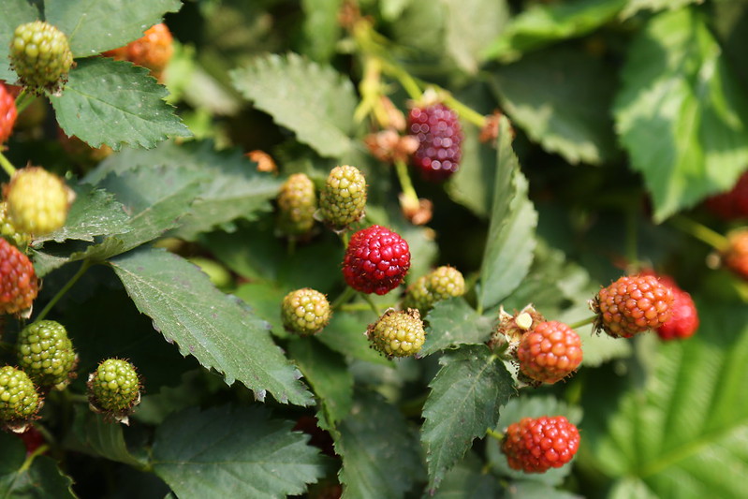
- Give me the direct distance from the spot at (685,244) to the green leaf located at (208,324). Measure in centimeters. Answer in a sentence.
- The Euclidean distance from the spot at (685,244) to the green leaf located at (208,324) measures 23.8cm.
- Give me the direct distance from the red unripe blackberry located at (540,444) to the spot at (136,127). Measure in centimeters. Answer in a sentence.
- The Euclidean distance from the red unripe blackberry located at (540,444) to the spot at (136,127) measures 13.0cm.
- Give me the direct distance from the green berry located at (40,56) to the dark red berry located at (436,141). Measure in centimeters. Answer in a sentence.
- The Euclidean distance from the green berry located at (40,56) to the dark red berry located at (436,141) measures 14.1cm.
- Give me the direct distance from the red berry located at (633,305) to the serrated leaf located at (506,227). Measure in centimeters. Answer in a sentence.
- The Euclidean distance from the red berry located at (633,305) to the serrated leaf located at (506,227) measures 5.3cm.
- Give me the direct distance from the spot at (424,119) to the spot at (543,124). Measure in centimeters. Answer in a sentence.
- The Euclidean distance from the spot at (424,119) to the spot at (543,124) measures 5.1cm.
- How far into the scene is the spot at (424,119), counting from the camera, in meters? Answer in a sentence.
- From the lens, the spot at (424,119) is about 0.342m away.
